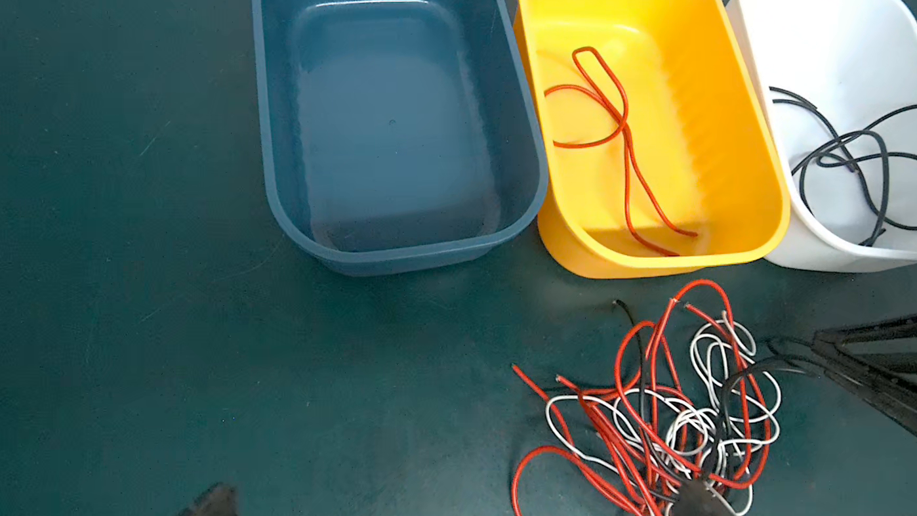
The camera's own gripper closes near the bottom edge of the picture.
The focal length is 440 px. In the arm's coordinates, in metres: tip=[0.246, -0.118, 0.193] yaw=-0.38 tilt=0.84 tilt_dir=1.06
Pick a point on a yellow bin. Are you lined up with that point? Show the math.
Yellow bin: at (627, 1)
Where the gripper would land if lowered straight down: (408, 467)
Gap right in the picture ≈ 0.171 m
Gap up in the picture ≈ 0.340 m
Picture right, in the arm's axes = (cos(yaw), sin(yaw)) = (cos(-0.38), sin(-0.38)) = (0.929, -0.371)
Picture up, in the arm's axes = (-sin(yaw), cos(yaw)) = (0.371, 0.929)
Move = gap right × picture right + gap up × picture up = 0.171 × (0.929, -0.371) + 0.340 × (0.371, 0.929) = (0.285, 0.252) m
New position = tip + move = (0.246, -0.118) + (0.285, 0.252) = (0.531, 0.134) m
Length of the move = √(0.285² + 0.252²) = 0.380 m
Lined up (within 0.02 m)? 0.380 ≥ 0.02, so no
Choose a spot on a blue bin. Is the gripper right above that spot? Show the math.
Blue bin: at (404, 157)
Where the gripper would land if lowered straight down: (408, 467)
Gap right in the picture ≈ -0.010 m
Gap up in the picture ≈ 0.197 m
Picture right, in the arm's axes = (cos(yaw), sin(yaw)) = (cos(-0.38), sin(-0.38)) = (0.929, -0.371)
Picture up, in the arm's axes = (-sin(yaw), cos(yaw)) = (0.371, 0.929)
Move = gap right × picture right + gap up × picture up = -0.010 × (0.929, -0.371) + 0.197 × (0.371, 0.929) = (0.064, 0.187) m
New position = tip + move = (0.246, -0.118) + (0.064, 0.187) = (0.310, 0.069) m
Length of the move = √(0.064² + 0.187²) = 0.198 m
Lined up (within 0.02 m)? 0.198 ≥ 0.02, so no
